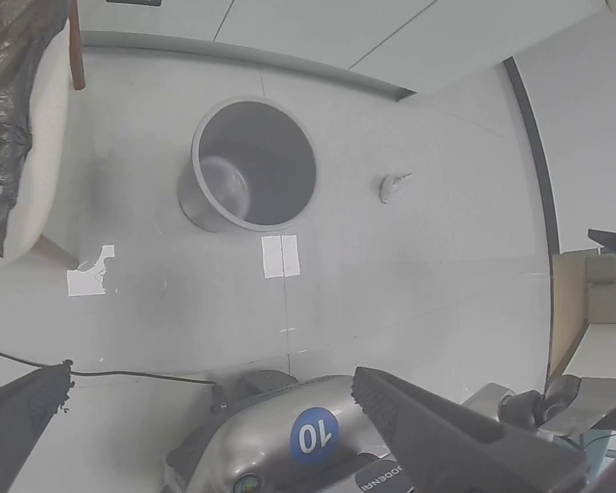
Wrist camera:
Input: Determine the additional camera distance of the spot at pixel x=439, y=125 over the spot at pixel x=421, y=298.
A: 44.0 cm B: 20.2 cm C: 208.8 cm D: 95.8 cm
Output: B
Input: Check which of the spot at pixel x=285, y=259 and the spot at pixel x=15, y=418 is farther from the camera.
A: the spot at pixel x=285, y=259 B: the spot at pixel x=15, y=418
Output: A
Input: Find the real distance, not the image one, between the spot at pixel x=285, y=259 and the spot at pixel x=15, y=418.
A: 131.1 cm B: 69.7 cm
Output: B
